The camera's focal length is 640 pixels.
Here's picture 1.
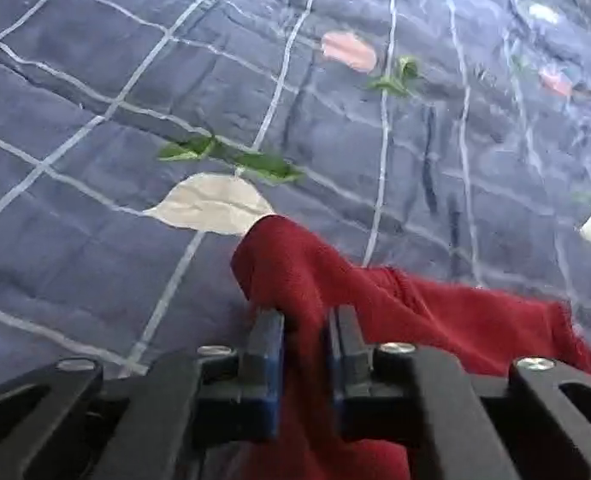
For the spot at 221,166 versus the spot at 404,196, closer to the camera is the spot at 221,166.
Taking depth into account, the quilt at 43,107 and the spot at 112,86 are 4.2 cm apart.
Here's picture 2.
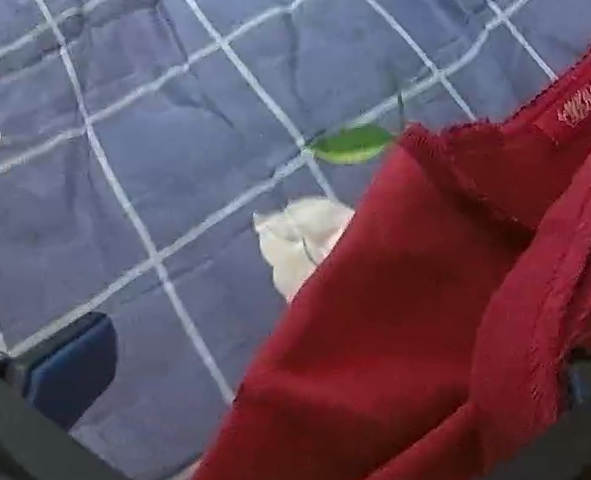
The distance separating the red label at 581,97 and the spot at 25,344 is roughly 23.9 cm.
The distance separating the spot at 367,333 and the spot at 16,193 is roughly 14.8 cm.
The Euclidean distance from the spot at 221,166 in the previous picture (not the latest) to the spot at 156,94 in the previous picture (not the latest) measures 5.1 cm.
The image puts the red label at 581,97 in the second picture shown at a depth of 23.9 cm.
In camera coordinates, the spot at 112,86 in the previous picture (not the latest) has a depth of 27.8 cm.
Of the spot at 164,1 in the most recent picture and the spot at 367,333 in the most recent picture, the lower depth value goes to the spot at 367,333 in the most recent picture.
